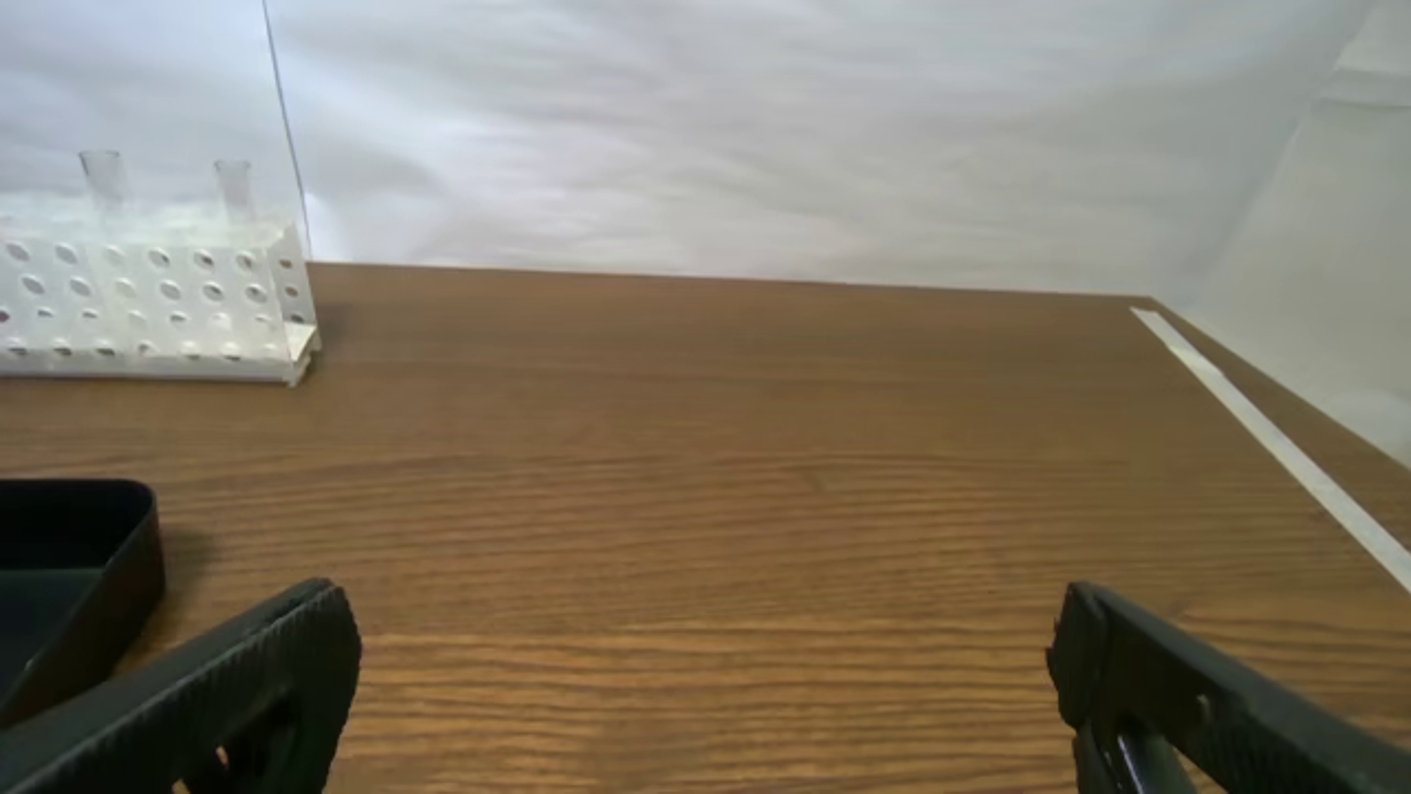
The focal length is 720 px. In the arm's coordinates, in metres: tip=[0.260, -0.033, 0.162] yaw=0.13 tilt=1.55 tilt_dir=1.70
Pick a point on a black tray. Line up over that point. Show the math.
Black tray: at (80, 548)
Spot straight below the gripper: below the picture
Offset right in the picture ≈ -0.250 m
Offset up in the picture ≈ 0.155 m
Picture right, in the arm's axes = (cos(yaw), sin(yaw)) = (cos(0.13), sin(0.13)) = (0.992, 0.130)
Picture up, in the arm's axes = (-sin(yaw), cos(yaw)) = (-0.130, 0.992)
Move = offset right × picture right + offset up × picture up = -0.250 × (0.992, 0.130) + 0.155 × (-0.130, 0.992) = (-0.268, 0.121) m
Goal = tip + move = (0.260, -0.033) + (-0.268, 0.121) = (-0.008, 0.088) m
Length of the move = √((-0.268)² + 0.121²) = 0.294 m
Lined up already (within 0.02 m)? 0.294 ≥ 0.02, so no
